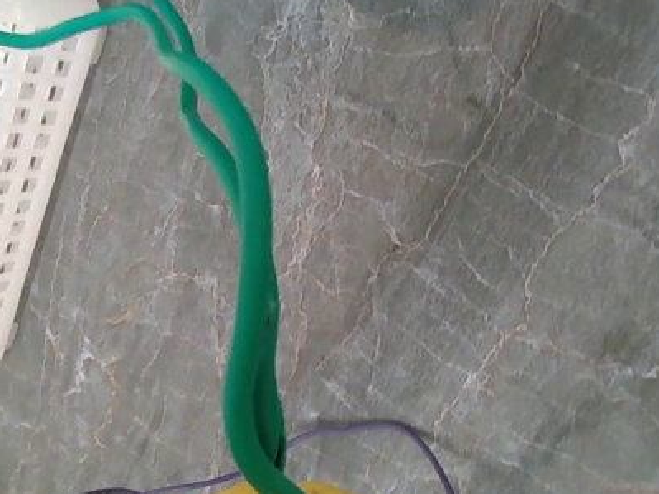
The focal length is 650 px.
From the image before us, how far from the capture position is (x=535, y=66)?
161mm

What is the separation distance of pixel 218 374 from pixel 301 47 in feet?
0.378

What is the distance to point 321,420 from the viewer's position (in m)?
0.201

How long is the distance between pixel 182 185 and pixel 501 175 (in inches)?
4.81

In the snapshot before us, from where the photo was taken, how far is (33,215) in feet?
0.914

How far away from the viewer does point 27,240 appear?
283 mm

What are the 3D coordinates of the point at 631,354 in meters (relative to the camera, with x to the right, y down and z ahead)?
(0.068, 0.024, 0.148)

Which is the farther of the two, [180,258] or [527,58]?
[180,258]

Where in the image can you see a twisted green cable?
[250,294]

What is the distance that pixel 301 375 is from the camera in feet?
0.675

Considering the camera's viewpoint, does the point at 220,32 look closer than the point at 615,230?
No

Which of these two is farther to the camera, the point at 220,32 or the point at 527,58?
the point at 220,32

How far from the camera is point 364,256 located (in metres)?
0.191

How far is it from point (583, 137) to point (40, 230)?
9.48 inches

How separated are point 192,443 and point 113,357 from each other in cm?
5.7

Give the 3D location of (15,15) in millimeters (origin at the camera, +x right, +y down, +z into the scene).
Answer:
(-109, -80, 220)

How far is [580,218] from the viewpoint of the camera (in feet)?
0.508

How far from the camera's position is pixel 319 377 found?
201mm
